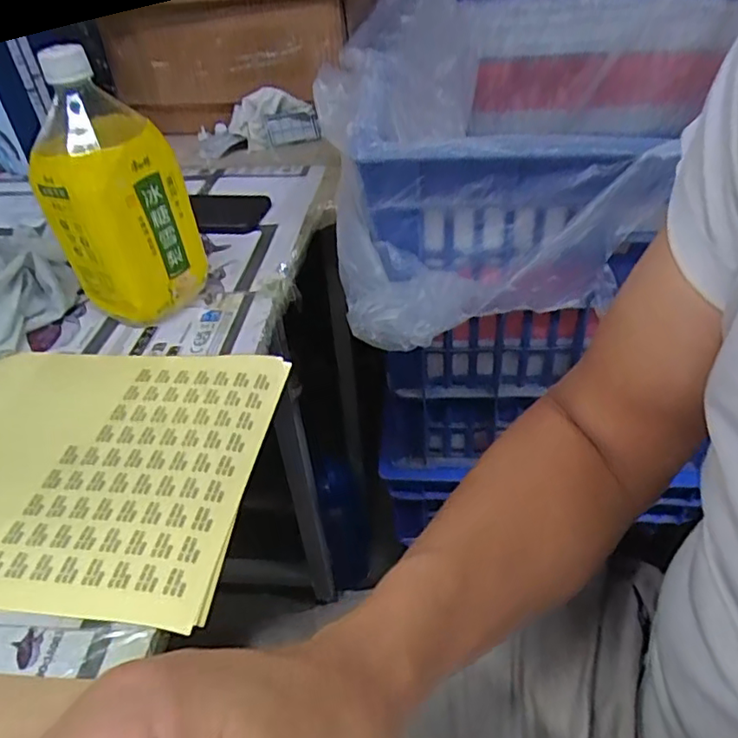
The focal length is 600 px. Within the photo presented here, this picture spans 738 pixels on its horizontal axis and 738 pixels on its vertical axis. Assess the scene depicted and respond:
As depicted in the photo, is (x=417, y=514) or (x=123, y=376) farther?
(x=417, y=514)

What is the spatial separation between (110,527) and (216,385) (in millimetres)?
127

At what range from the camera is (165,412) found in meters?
0.415

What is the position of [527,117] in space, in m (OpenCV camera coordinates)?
(0.310, -0.491, 1.177)

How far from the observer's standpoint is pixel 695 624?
0.998 ft

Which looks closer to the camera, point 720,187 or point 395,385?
point 720,187

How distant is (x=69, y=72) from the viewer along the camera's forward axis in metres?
0.407

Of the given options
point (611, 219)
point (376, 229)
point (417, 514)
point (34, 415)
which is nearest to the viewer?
point (34, 415)

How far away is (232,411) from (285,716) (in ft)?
0.857

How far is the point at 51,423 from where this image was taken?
413 mm

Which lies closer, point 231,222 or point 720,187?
point 720,187

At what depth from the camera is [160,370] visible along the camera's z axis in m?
0.451

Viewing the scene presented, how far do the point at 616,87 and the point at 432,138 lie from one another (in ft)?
1.966

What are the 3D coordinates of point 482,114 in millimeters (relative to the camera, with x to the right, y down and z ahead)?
(227, -510, 1210)

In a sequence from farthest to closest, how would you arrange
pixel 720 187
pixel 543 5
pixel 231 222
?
pixel 543 5 > pixel 231 222 > pixel 720 187

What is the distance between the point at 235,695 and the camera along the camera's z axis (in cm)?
17.1

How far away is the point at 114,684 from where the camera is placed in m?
0.161

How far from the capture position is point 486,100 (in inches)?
47.12

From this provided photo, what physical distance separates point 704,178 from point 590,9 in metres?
1.070

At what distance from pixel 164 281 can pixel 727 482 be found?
410 millimetres

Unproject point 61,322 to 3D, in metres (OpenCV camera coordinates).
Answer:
(-0.264, -0.040, 0.519)

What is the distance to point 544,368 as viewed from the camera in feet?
2.247

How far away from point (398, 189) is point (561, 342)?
0.263 metres
